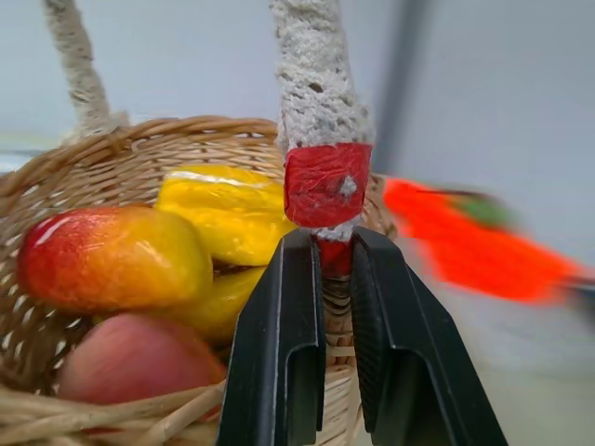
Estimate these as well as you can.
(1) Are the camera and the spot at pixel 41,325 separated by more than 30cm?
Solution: No.
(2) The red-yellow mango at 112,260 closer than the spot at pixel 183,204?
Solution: Yes.
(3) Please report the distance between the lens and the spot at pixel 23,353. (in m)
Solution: 0.178m.
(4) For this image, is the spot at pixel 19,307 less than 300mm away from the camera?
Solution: Yes.
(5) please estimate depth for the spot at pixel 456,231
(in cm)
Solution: 39.6cm.
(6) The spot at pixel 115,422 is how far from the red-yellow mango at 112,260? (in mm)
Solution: 85mm.
